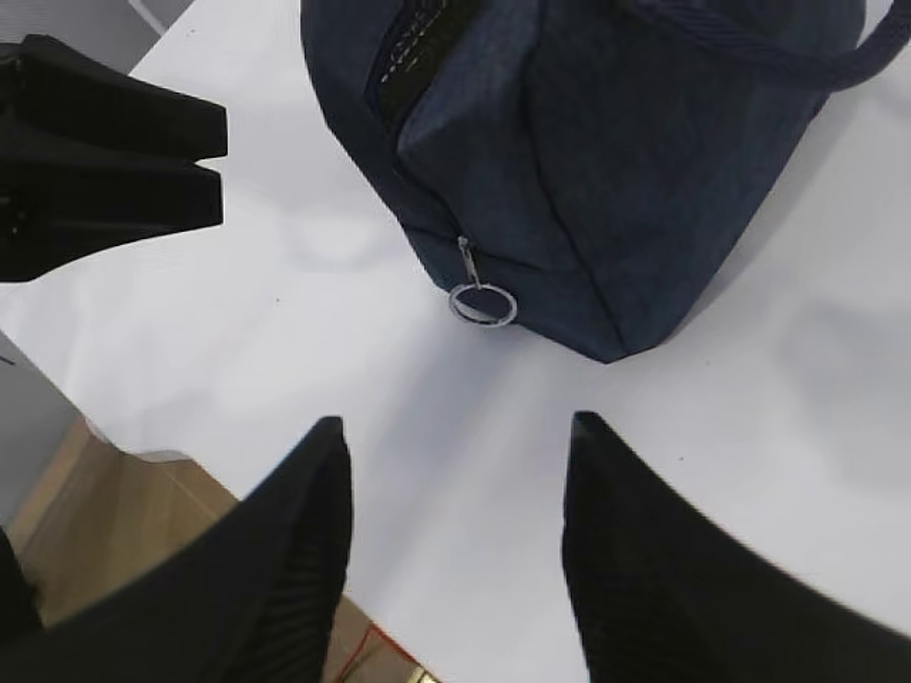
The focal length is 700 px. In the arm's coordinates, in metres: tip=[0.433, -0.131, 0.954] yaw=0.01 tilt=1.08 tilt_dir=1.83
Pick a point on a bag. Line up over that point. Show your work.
Bag: at (571, 157)
Spot straight below the gripper: (668, 642)
Offset right in the image ≈ 0.021 m, ignoring height (the point only appears left of the landing spot because of the viewpoint)
Offset up in the image ≈ 0.108 m
Image right, in the arm's axes = (cos(yaw), sin(yaw)) = (cos(0.01), sin(0.01)) = (1.000, 0.010)
Image up, in the arm's axes = (-sin(yaw), cos(yaw)) = (-0.010, 1.000)
Move = offset right * image right + offset up * image up = 0.021 * (1.000, 0.010) + 0.108 * (-0.010, 1.000) = (0.020, 0.108) m
Goal = tip + move = (0.433, -0.131) + (0.020, 0.108) = (0.453, -0.023) m
Distance to move = sqrt(0.020^2 + 0.108^2) = 0.110 m
Lined up to begin with (within 0.02 m)? 0.110 >= 0.02, so no
